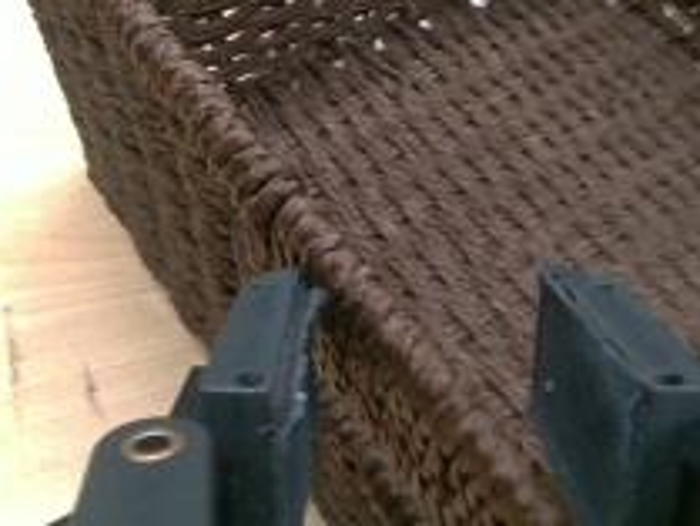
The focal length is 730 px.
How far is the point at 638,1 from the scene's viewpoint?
333mm

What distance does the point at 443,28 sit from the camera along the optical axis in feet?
1.024

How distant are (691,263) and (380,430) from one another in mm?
177

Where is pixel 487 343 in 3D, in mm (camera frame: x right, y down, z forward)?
(41, 24, 219)

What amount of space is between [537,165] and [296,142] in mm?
89

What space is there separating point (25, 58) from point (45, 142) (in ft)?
0.169

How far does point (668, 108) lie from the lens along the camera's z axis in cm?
29.3

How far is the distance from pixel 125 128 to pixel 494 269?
0.400ft

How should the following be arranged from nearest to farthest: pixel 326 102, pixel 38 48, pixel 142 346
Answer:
1. pixel 142 346
2. pixel 326 102
3. pixel 38 48

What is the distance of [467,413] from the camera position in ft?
0.276

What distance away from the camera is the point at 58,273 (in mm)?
239

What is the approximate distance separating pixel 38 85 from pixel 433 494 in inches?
10.16

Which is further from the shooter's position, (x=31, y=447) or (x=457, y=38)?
(x=457, y=38)

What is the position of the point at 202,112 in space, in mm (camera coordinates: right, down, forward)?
(-24, -25, 121)

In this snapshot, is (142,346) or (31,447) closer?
(31,447)

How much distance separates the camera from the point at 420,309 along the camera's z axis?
0.225 meters

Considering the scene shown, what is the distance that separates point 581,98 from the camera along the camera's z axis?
29.3 centimetres

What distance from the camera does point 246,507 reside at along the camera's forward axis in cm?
7.4

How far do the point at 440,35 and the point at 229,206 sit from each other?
21.0cm

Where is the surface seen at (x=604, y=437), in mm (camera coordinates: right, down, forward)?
(28, 19, 80)

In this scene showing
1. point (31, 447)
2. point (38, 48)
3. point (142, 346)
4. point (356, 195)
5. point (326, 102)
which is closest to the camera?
point (31, 447)

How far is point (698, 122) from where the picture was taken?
0.290m

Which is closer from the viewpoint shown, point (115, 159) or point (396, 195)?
point (115, 159)
